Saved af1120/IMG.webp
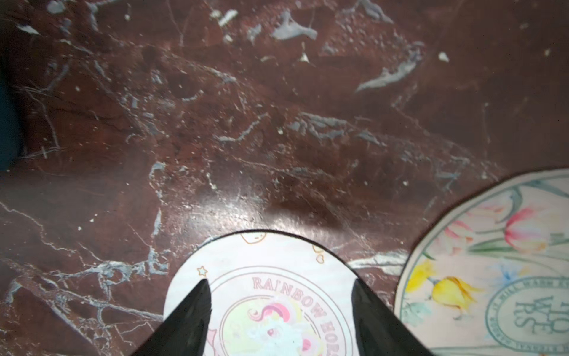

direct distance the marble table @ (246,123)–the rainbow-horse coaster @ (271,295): 0.119 m.
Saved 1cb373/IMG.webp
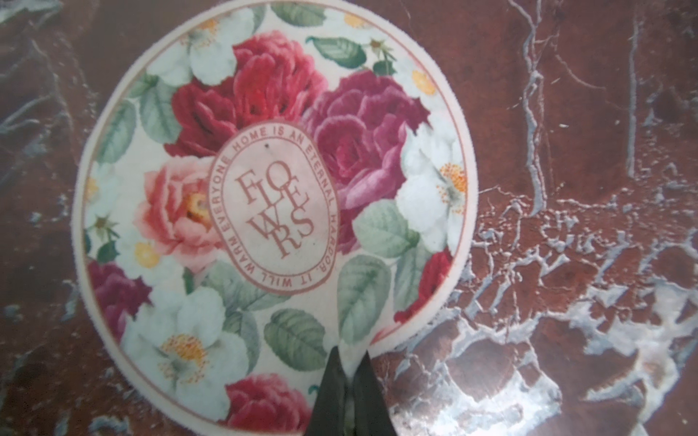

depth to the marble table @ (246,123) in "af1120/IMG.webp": 0.130 m.
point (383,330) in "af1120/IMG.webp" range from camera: 0.066 m.
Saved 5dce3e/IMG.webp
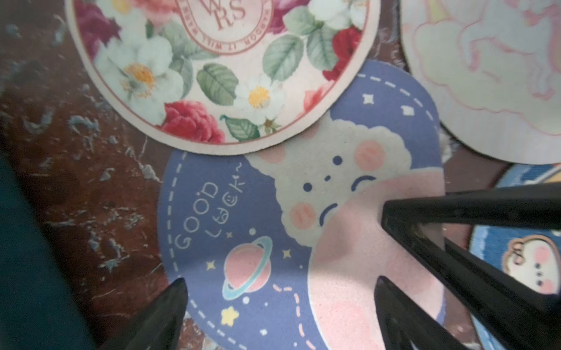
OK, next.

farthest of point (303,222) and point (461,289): Point (303,222).
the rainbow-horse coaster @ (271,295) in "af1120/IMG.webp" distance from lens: 0.152 m.
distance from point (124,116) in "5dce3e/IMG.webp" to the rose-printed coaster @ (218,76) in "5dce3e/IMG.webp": 0.058 m.
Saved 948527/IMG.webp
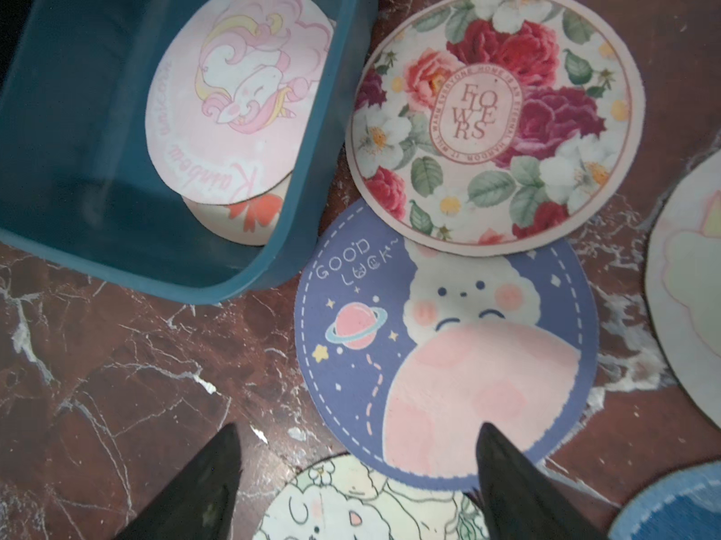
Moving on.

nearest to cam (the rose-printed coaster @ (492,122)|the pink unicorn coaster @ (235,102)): The rose-printed coaster.
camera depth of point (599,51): 0.189 m.
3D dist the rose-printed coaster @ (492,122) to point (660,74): 0.096 m.
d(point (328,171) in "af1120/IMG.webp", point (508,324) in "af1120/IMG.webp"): 0.151 m.
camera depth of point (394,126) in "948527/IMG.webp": 0.213 m.
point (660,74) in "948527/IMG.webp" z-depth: 0.182 m.
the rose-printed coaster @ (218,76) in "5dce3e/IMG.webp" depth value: 0.116 m.
